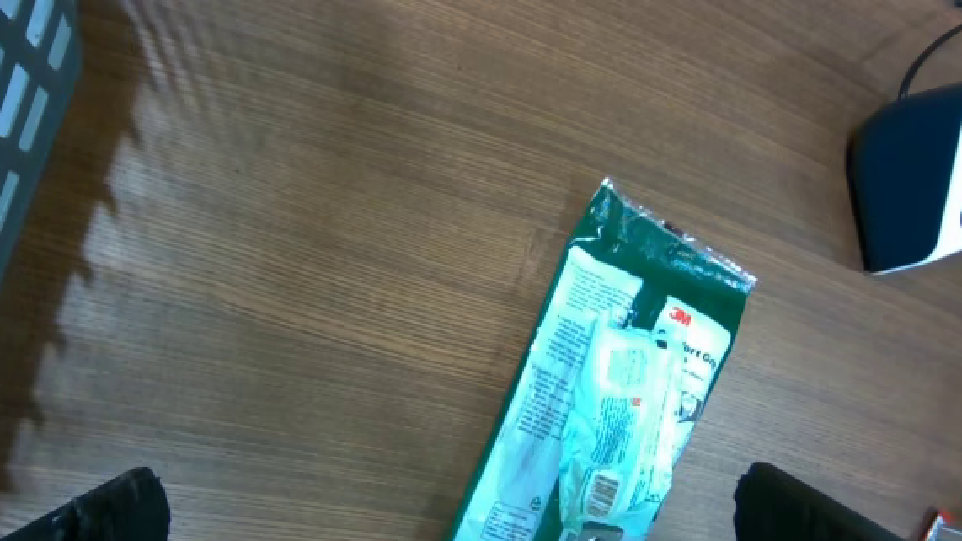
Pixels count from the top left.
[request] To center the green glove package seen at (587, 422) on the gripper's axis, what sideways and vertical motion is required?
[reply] 7.5 cm to the right, 12.0 cm down.
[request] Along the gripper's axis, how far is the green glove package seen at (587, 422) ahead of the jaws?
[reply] Roughly 17.3 cm.
